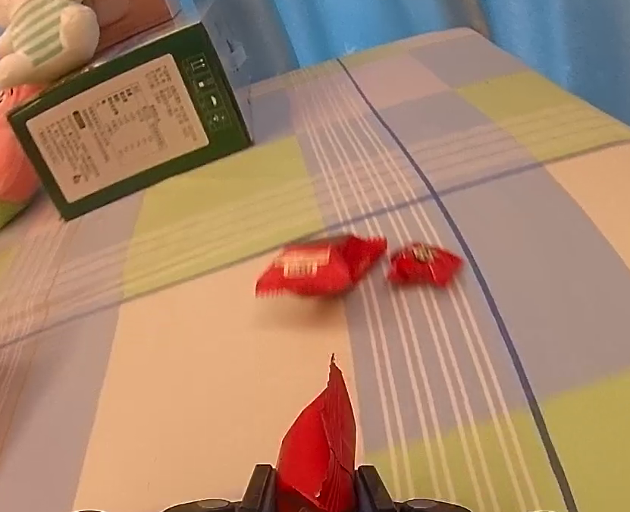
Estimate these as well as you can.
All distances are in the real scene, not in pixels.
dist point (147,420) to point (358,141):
282 millimeters
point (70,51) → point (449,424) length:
459 millimeters
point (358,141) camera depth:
456 millimeters
